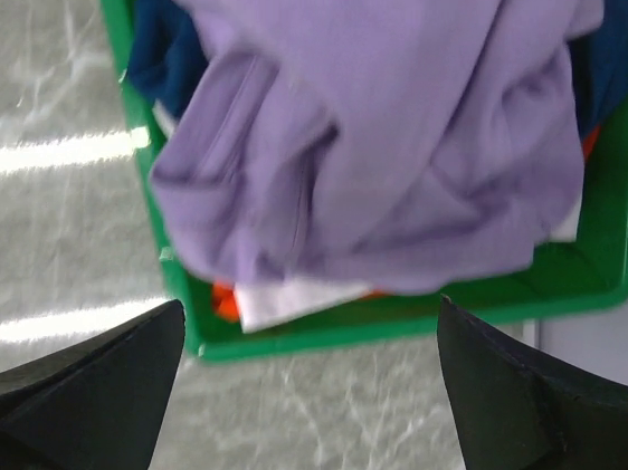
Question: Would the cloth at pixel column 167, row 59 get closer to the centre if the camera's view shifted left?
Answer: Yes.

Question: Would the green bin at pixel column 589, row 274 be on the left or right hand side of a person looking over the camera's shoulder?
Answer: Right.

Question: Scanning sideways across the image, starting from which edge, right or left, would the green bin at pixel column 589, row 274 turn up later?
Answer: Left.

